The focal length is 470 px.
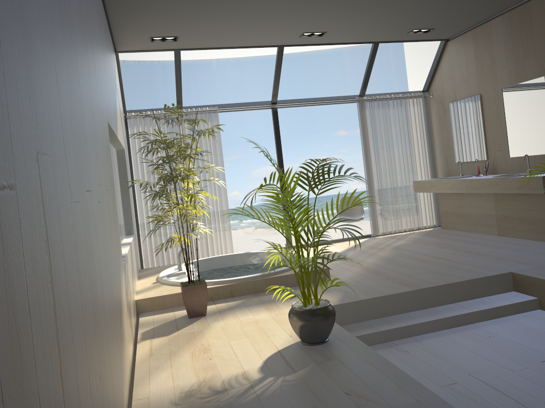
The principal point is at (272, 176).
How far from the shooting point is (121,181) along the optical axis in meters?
4.85

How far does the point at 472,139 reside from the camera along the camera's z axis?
21.1 ft

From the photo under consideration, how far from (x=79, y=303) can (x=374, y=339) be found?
2677 mm

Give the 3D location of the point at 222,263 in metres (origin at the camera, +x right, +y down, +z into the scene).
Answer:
(-0.62, 1.09, 5.84)

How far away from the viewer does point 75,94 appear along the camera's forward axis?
1.72m

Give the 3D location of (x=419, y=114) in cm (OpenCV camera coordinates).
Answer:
(226, -94, 723)

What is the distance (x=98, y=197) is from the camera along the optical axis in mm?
2118

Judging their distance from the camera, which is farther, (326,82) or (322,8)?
(326,82)

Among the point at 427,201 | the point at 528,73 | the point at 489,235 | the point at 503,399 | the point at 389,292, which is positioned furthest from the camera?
the point at 427,201

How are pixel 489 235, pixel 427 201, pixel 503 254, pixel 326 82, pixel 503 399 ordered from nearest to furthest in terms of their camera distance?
pixel 503 399 → pixel 503 254 → pixel 489 235 → pixel 427 201 → pixel 326 82

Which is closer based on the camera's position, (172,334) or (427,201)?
(172,334)

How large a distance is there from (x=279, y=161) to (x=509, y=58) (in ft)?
10.5

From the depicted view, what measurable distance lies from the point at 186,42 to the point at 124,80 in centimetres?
1112

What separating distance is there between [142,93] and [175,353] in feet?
46.4

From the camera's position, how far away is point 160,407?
90.5 inches

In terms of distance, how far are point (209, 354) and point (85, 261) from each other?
5.45 feet

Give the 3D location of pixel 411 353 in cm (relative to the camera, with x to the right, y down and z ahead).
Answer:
(97, 124, 328)

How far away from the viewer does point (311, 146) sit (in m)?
17.3

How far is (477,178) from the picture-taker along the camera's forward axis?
226 inches

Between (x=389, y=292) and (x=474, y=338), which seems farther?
(x=389, y=292)

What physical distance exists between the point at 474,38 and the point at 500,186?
2.15 meters

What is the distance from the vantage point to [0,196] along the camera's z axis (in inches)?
29.0

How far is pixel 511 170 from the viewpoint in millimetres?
5837
